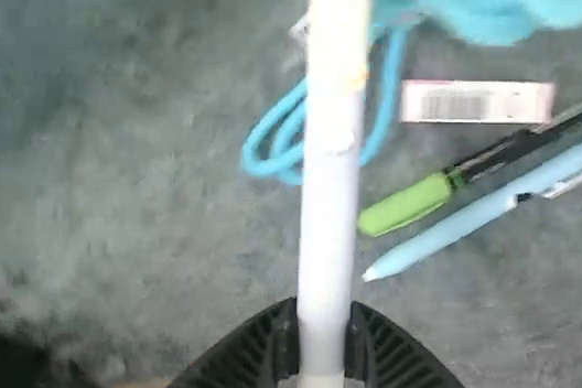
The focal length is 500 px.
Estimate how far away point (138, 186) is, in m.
0.214
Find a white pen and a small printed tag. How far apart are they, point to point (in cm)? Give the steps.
White pen: at (332, 139), depth ≈ 10.8 cm
Small printed tag: at (475, 99), depth ≈ 19.9 cm
Gap across the image ≈ 6.3 cm
Depth gap = 19.9 - 10.8 = 9.1 cm
Distance = √(gap across the image² + depth gap²) = √(6.3² + 9.1²) = 11.1 cm
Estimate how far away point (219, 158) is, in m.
0.212
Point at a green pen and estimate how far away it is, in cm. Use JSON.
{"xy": [492, 155], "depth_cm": 21.5}
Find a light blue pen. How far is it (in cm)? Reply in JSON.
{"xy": [514, 194], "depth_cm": 21.7}
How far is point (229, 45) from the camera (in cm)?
20.0
